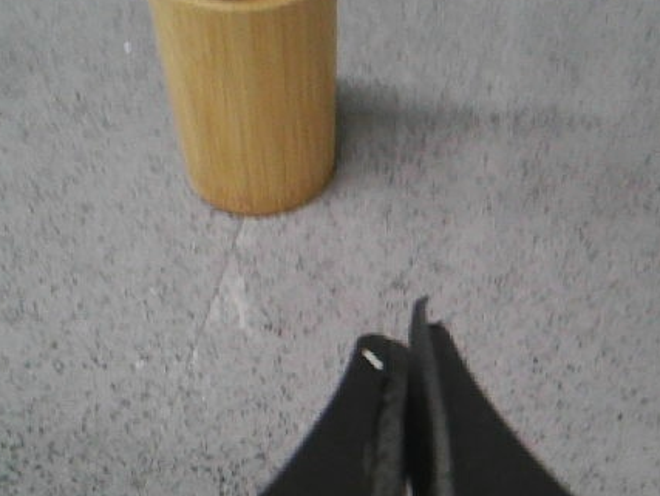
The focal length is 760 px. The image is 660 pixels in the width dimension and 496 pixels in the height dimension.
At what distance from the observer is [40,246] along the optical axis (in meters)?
0.39

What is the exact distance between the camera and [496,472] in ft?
0.25

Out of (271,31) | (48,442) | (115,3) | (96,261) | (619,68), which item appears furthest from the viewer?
(115,3)

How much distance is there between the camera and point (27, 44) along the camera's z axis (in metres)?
0.48

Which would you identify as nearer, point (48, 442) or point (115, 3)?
point (48, 442)

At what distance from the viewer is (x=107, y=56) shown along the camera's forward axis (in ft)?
1.56

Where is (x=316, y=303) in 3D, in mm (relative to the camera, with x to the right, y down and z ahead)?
(-6, 26, 363)

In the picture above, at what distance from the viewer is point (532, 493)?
73 millimetres

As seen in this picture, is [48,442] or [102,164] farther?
[102,164]

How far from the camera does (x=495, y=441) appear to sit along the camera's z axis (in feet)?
0.27

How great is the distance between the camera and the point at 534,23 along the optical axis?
49.5 cm

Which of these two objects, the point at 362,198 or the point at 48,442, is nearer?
the point at 48,442

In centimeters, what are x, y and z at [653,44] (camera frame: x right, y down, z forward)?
(21.3, -13.4, 48.0)

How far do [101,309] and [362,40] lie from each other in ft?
0.78

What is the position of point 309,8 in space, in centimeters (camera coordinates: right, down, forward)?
(-0.8, -9.8, 30.8)

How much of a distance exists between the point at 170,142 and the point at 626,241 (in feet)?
0.82

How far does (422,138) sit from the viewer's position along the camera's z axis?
429mm

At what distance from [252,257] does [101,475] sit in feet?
0.38

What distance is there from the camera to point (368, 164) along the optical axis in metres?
0.42

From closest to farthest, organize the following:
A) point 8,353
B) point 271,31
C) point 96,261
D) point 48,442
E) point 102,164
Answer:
point 271,31 → point 48,442 → point 8,353 → point 96,261 → point 102,164

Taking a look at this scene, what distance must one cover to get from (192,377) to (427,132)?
191 millimetres

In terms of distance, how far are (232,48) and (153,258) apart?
0.12 meters

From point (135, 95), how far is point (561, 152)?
0.25 metres
